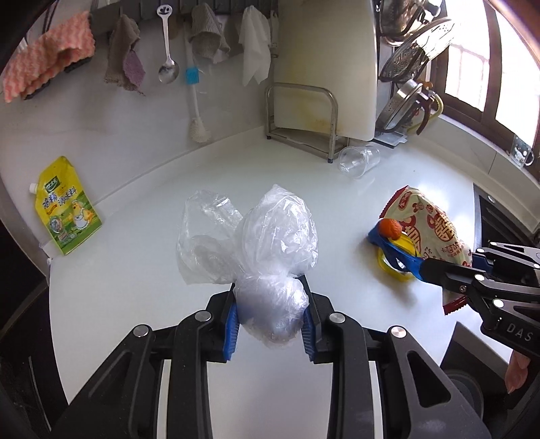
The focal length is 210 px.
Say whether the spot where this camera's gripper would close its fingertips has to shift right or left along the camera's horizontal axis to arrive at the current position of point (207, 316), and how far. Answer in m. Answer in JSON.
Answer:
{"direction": "left", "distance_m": 0.026}

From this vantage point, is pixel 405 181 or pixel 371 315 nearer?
pixel 371 315

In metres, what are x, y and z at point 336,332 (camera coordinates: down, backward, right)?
(0.041, -0.070, 0.026)

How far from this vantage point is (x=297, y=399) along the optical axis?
0.471 ft

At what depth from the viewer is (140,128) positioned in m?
0.328

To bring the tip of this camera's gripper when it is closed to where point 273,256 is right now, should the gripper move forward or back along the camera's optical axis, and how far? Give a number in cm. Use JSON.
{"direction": "back", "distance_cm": 3.3}

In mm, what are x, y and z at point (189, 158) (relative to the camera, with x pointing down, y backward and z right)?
(-156, -440, -189)

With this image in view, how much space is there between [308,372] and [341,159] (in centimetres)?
40.1

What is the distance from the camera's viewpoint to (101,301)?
21.3 centimetres

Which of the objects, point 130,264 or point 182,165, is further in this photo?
point 182,165

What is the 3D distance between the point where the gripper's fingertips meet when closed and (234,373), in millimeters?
122

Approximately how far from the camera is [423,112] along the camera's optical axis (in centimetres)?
47.1

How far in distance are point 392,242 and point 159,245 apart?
1.123ft

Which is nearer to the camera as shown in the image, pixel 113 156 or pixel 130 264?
pixel 130 264

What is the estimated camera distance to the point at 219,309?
0.280 feet

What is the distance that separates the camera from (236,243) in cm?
10.2

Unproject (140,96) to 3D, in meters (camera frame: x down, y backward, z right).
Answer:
(-0.254, -0.288, -0.254)

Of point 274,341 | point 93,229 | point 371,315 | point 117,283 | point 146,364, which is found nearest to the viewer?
point 146,364

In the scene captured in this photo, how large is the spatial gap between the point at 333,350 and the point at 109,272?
33.9cm

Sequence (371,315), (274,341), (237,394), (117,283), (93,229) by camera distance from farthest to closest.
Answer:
(93,229) > (117,283) > (371,315) > (237,394) > (274,341)

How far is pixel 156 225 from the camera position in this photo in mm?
323

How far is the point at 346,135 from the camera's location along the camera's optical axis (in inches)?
15.02

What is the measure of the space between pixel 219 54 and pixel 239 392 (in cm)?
51.9

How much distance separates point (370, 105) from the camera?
0.316 meters

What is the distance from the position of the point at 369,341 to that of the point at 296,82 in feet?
1.664

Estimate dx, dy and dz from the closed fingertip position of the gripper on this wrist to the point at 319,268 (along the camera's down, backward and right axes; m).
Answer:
(0.019, -0.123, 0.063)

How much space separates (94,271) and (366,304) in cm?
41.3
